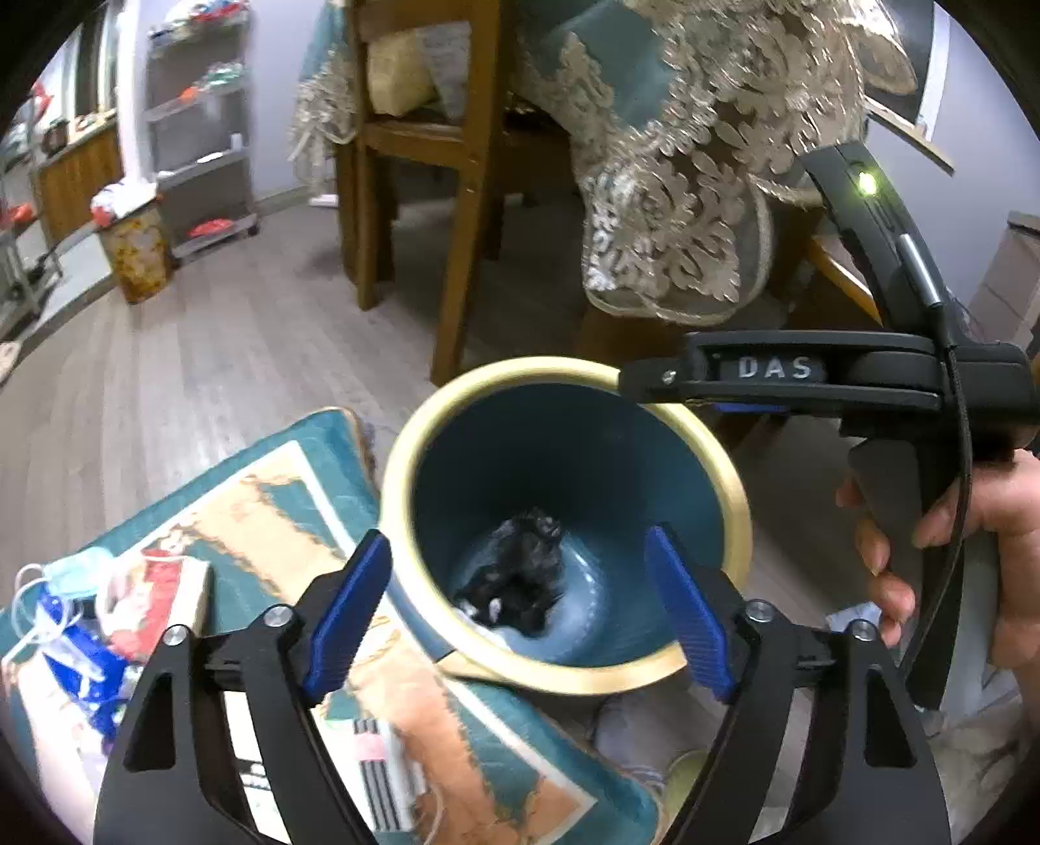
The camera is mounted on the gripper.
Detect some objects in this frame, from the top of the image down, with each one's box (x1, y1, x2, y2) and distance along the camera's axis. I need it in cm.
1. wooden chair: [339, 0, 573, 385], 38.9 cm
2. black plastic bag: [454, 508, 563, 636], 41.3 cm

